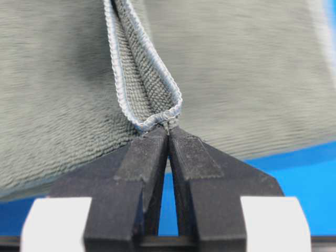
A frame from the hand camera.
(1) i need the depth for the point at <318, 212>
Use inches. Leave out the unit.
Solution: 7.6
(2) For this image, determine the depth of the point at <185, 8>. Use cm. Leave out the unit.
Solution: 23.7
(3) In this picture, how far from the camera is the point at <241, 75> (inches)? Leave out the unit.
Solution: 8.6
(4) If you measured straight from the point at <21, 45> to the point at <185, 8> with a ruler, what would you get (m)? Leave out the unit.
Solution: 0.119
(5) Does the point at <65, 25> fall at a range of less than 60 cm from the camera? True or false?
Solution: True.
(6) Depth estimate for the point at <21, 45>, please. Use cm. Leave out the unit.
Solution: 23.5
